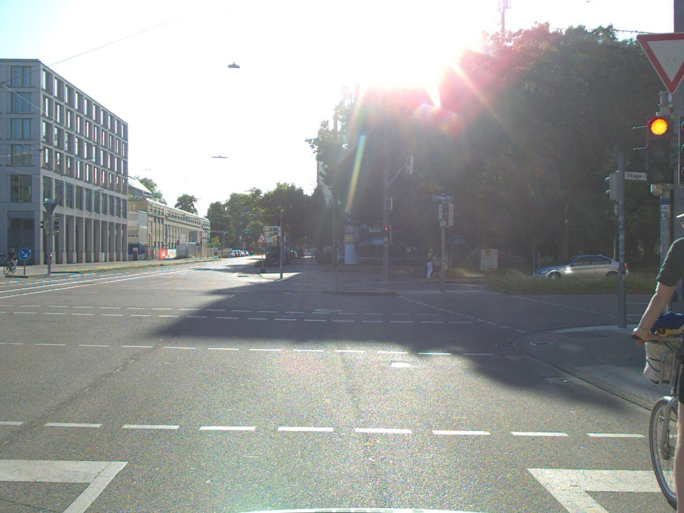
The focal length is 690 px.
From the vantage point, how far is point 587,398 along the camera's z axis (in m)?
7.92

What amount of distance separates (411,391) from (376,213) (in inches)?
1493

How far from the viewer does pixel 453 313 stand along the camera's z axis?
60.3 ft

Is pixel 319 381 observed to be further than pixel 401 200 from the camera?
No

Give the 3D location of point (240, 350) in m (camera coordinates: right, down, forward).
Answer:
(-1.65, 1.45, 11.15)

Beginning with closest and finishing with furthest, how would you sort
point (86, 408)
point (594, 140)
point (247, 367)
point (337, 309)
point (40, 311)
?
point (86, 408)
point (247, 367)
point (40, 311)
point (337, 309)
point (594, 140)

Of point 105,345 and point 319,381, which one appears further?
point 105,345

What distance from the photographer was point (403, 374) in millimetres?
9326

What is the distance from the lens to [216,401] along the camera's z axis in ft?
24.1

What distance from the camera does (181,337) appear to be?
1255 centimetres

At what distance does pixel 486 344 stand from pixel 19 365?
7.63m

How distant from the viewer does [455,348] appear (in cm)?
1194

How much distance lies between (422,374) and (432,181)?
35.3 m

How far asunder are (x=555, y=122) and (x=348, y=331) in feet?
108

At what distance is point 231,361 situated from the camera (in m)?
10.0

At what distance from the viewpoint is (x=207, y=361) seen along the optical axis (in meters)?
9.95

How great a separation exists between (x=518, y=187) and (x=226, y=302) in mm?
26506

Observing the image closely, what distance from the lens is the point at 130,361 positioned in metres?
9.60

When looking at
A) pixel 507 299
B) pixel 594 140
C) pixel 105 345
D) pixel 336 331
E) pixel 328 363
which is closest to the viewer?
pixel 328 363

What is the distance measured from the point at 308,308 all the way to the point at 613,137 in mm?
31593

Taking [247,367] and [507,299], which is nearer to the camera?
[247,367]

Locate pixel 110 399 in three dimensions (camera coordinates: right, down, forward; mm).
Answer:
(-2442, 1434, 7248)

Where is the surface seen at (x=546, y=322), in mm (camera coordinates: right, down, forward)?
(4827, 1489, 16330)
